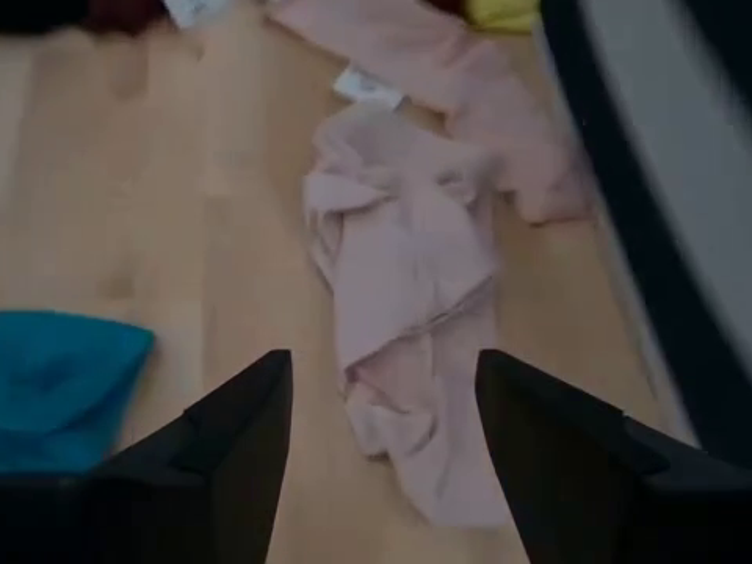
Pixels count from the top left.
The distance separating the yellow garment near (x=517, y=22) from the fingertips is 396 millimeters.
In the pointing direction, the distance still to close between the jaws and the white tag near (x=357, y=86) is 308 millimeters.
From the wrist cam's viewpoint, getting the tool on the white tag near (x=357, y=86) means going up.
